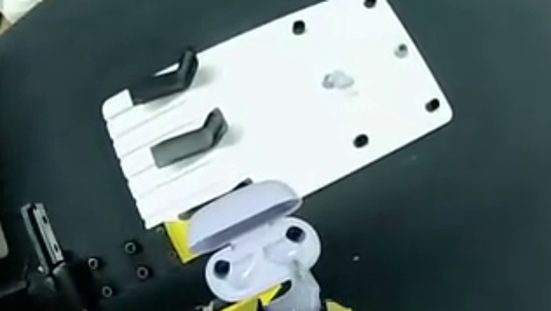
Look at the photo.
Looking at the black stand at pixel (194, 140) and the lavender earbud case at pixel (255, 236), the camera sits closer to the lavender earbud case.
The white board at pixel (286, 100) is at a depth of 32.2cm.
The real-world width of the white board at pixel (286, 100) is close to 15.8cm.
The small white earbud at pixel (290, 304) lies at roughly 11.5cm from the camera.
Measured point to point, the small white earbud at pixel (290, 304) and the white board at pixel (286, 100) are 23.2cm apart.
